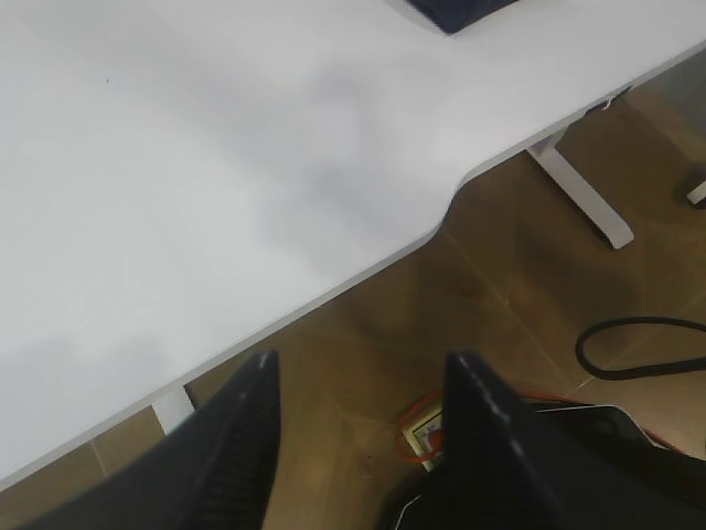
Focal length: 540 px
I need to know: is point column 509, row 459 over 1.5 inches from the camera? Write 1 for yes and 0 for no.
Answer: 1
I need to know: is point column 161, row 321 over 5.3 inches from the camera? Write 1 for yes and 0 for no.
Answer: 1
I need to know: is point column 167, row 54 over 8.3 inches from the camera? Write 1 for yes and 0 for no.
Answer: 1
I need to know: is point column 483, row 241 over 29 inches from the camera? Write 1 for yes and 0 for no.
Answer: 1
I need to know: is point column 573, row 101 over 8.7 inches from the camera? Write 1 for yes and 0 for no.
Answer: 1
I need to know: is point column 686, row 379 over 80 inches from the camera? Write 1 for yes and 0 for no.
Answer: 0
